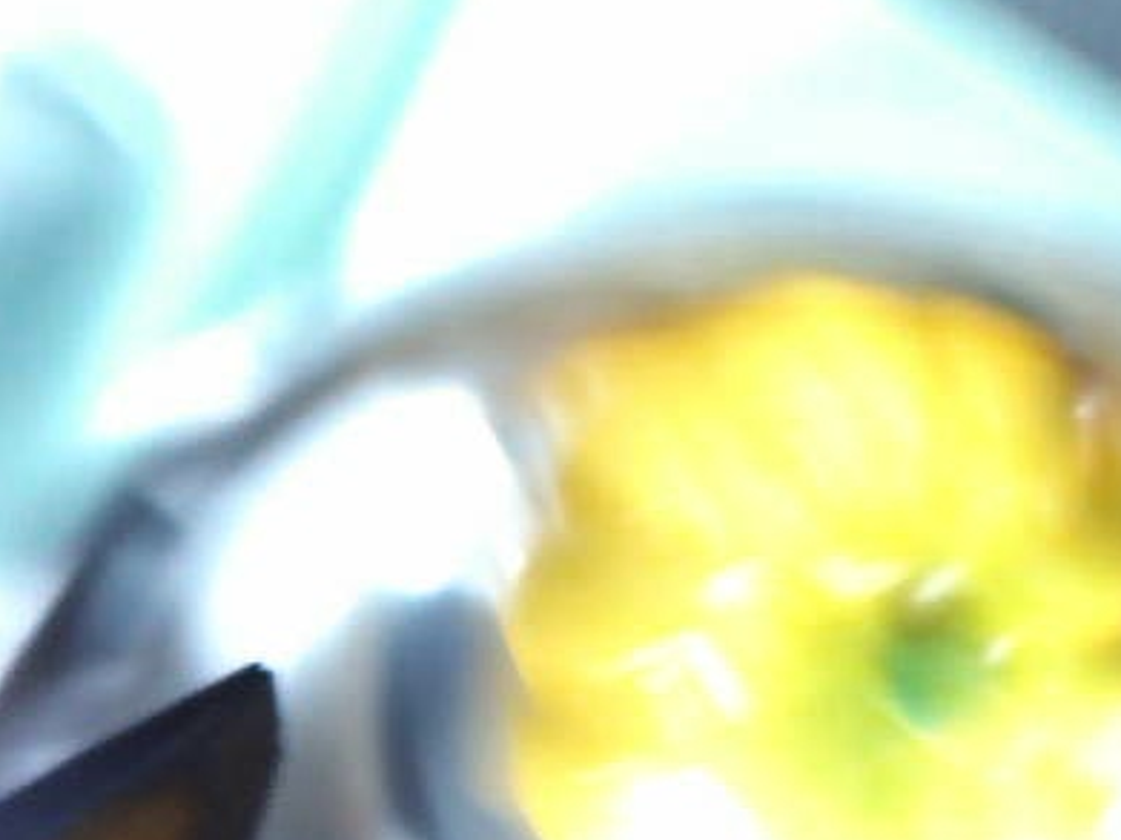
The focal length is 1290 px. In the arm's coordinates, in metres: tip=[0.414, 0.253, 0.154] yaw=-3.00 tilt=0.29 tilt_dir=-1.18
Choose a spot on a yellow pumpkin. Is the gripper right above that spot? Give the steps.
Yellow pumpkin: at (841, 637)
Where the gripper would land: (767, 650)
Gap right in the picture ~ 0.007 m
Gap up in the picture ~ 0.002 m
Picture right, in the arm's axes = (cos(yaw), sin(yaw)) = (cos(-3.00), sin(-3.00)) = (-0.990, -0.141)
Picture up, in the arm's axes = (-sin(yaw), cos(yaw)) = (0.141, -0.990)
Move = gap right * picture right + gap up * picture up = 0.007 * (-0.990, -0.141) + 0.002 * (0.141, -0.990) = (-0.007, -0.003) m
New position = tip + move = (0.414, 0.253) + (-0.007, -0.003) = (0.407, 0.250) m
Distance to move = sqrt((-0.007)**2 + (-0.003)**2) = 0.008 m
Lined up (within 0.02 m)? 0.008 < 0.02, so yes
